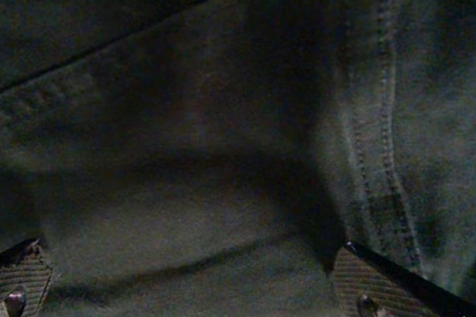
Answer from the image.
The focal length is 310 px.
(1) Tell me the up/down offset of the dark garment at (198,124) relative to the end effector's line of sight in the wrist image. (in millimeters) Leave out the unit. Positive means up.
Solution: +33
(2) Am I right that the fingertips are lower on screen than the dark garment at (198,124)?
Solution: yes
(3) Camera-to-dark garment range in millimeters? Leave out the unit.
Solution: 104
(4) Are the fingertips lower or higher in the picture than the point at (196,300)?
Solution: higher
